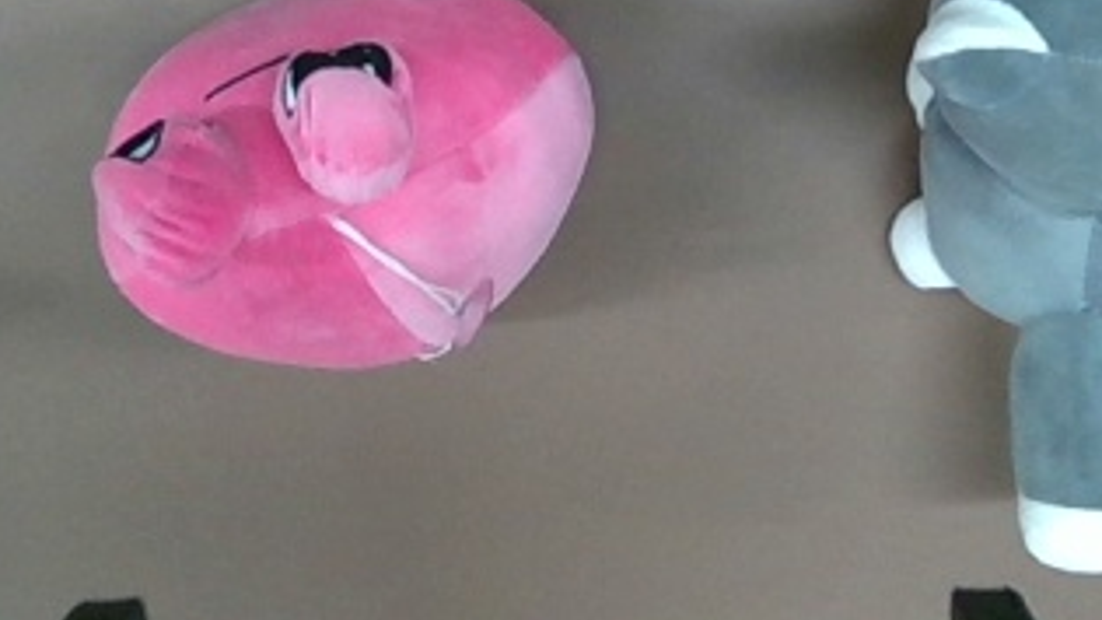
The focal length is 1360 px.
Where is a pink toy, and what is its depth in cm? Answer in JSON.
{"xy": [341, 169], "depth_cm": 40.3}
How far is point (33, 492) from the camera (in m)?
0.629
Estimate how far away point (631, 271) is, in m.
0.601
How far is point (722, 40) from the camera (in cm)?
58.0
